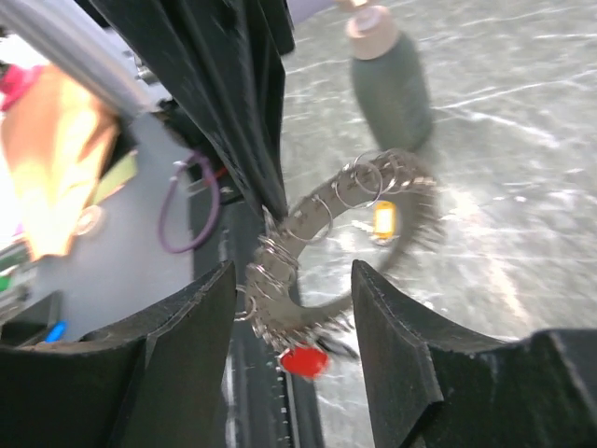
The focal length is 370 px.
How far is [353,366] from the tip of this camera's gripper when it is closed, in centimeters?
25.6

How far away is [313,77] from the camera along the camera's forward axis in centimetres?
60.6

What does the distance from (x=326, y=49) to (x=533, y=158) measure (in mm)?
391

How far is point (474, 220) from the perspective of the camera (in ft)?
1.24

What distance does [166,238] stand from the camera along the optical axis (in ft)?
1.90

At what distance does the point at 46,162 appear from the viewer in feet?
2.53

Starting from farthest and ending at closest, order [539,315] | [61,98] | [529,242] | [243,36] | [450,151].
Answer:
[61,98]
[450,151]
[529,242]
[539,315]
[243,36]

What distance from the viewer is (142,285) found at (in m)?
0.55

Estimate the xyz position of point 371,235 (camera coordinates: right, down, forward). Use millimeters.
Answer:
(76, 16, 424)

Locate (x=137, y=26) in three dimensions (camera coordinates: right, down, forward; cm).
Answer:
(-5.5, -6.4, 11.9)

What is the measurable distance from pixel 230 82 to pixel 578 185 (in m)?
0.36

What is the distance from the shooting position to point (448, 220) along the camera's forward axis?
391 mm

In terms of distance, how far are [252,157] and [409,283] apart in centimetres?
28.1

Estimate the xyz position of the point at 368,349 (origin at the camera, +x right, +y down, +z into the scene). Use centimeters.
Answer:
(1.8, 3.6, 10.4)

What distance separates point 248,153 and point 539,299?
30.5 centimetres

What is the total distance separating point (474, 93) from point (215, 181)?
0.38m

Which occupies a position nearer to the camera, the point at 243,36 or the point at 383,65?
the point at 243,36

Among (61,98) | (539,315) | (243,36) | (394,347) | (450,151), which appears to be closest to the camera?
(394,347)

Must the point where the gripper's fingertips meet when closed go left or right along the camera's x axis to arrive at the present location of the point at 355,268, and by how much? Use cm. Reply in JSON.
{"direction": "right", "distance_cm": 2.4}

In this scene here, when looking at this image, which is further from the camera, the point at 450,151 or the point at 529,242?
the point at 450,151

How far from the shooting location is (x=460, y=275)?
36.0 centimetres

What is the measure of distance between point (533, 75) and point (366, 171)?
390mm

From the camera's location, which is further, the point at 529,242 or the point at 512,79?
the point at 512,79

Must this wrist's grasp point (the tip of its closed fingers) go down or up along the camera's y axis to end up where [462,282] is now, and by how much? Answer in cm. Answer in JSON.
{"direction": "down", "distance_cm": 4.0}

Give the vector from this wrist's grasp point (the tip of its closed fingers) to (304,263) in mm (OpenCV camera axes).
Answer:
(4, 32, 298)

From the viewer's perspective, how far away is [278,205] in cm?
15.9

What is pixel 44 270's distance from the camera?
2.278ft
